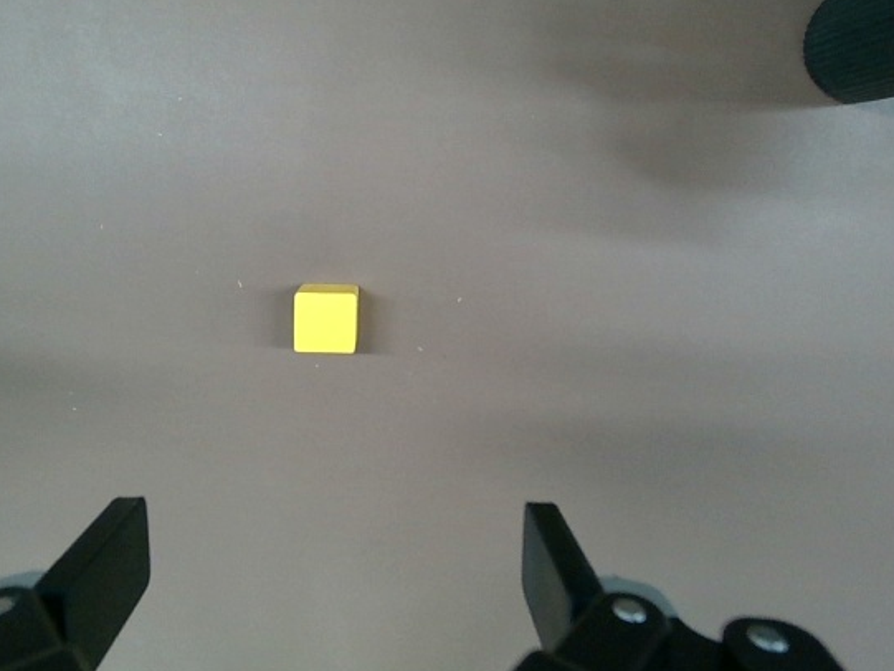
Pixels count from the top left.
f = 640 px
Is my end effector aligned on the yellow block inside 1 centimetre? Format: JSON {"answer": false}
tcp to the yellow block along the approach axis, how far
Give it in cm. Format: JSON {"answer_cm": 35.6}
